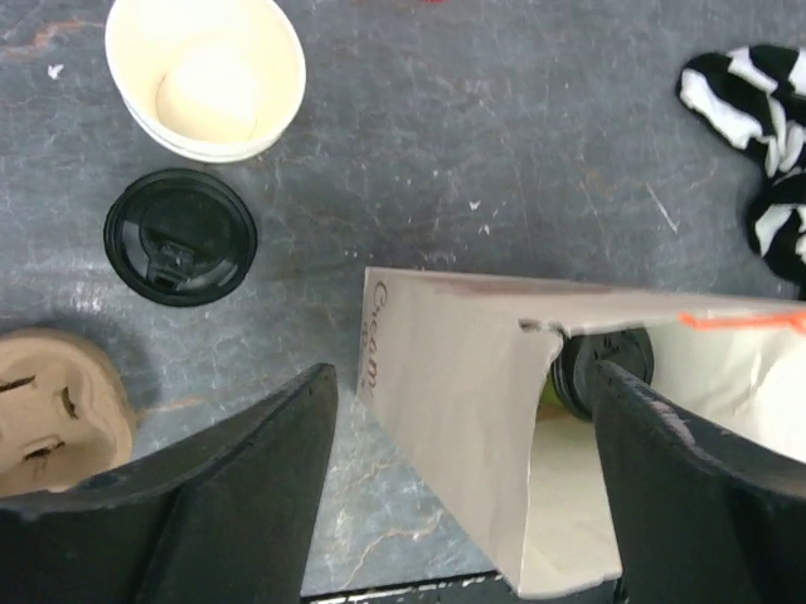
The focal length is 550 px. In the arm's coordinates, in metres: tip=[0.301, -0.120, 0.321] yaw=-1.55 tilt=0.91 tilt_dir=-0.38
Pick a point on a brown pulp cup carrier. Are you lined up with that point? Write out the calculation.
Brown pulp cup carrier: pixel (28, 412)
Where the gripper would land if lowered straight down: (287, 303)
Offset right in the picture ≈ -0.162 m
Offset up in the picture ≈ -0.060 m
Picture right, in the arm's axes = (cos(yaw), sin(yaw)) = (cos(-1.55), sin(-1.55)) = (0.021, -1.000)
Picture up, in the arm's axes = (-sin(yaw), cos(yaw)) = (1.000, 0.021)
Move = offset right × picture right + offset up × picture up = -0.162 × (0.021, -1.000) + (-0.060) × (1.000, 0.021) = (-0.063, 0.161) m
New position = tip + move = (0.301, -0.120) + (-0.063, 0.161) = (0.238, 0.041) m
Length of the move = √((-0.063)² + 0.161²) = 0.173 m
Lined up (within 0.02 m)? 0.173 ≥ 0.02, so no
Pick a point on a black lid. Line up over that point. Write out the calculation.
Black lid: pixel (180, 232)
Where the gripper would land if lowered straight down: (287, 303)
Offset right in the picture ≈ -0.073 m
Offset up in the picture ≈ 0.054 m
Picture right, in the arm's axes = (cos(yaw), sin(yaw)) = (cos(-1.55), sin(-1.55)) = (0.021, -1.000)
Picture up, in the arm's axes = (-sin(yaw), cos(yaw)) = (1.000, 0.021)
Move = offset right × picture right + offset up × picture up = -0.073 × (0.021, -1.000) + 0.054 × (1.000, 0.021) = (0.052, 0.074) m
New position = tip + move = (0.301, -0.120) + (0.052, 0.074) = (0.353, -0.046) m
Length of the move = √(0.052² + 0.074²) = 0.090 m
Lined up before the move (within 0.02 m)? 0.090 ≥ 0.02, so no
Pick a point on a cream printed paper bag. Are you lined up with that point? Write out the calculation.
Cream printed paper bag: pixel (462, 332)
Where the gripper would land if lowered straight down: (287, 303)
Offset right in the picture ≈ 0.057 m
Offset up in the picture ≈ -0.005 m
Picture right, in the arm's axes = (cos(yaw), sin(yaw)) = (cos(-1.55), sin(-1.55)) = (0.021, -1.000)
Picture up, in the arm's axes = (-sin(yaw), cos(yaw)) = (1.000, 0.021)
Move = offset right × picture right + offset up × picture up = 0.057 × (0.021, -1.000) + (-0.005) × (1.000, 0.021) = (-0.004, -0.057) m
New position = tip + move = (0.301, -0.120) + (-0.004, -0.057) = (0.297, -0.177) m
Length of the move = √((-0.004)² + (-0.057)²) = 0.057 m
Lined up (within 0.02 m)? 0.057 ≥ 0.02, so no
